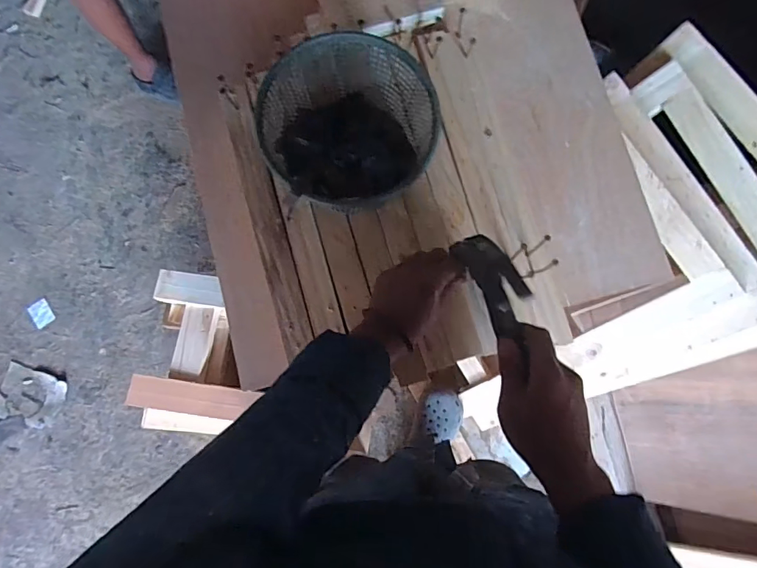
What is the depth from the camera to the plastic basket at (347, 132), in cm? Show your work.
Edge pixels: (254, 121), (441, 121)
Actual span parallel to the image plane ≈ 21.3 cm
Span in the image = 441 - 254 = 187 px
Focal length ≈ 460 px
Depth = focal length * actual span / span in the image = 460 * 21.3 / 187 = 52.4 cm
